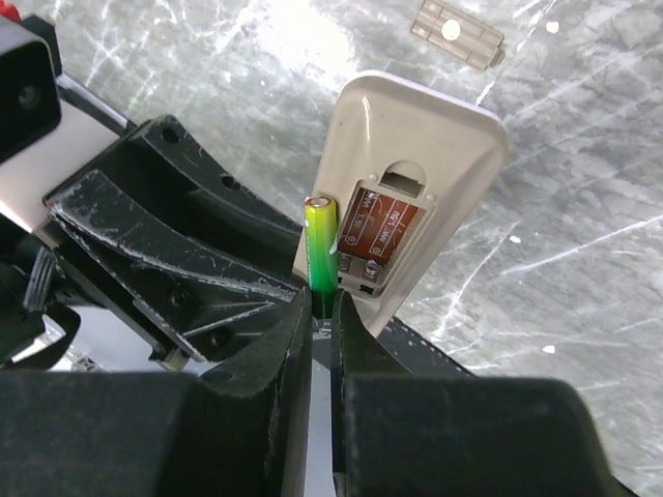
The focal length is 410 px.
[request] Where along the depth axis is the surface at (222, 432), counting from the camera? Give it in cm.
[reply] The camera is 4.1 centimetres from the surface at (222, 432).
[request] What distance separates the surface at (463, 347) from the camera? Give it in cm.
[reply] That's 37.6 centimetres.
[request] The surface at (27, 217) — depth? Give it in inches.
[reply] I'd estimate 6.1 inches.
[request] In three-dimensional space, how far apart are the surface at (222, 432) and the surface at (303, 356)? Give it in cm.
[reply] About 4.4 centimetres.
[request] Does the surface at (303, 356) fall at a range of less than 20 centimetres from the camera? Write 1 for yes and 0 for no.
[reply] 1
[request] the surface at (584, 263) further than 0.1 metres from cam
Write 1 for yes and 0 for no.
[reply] 1
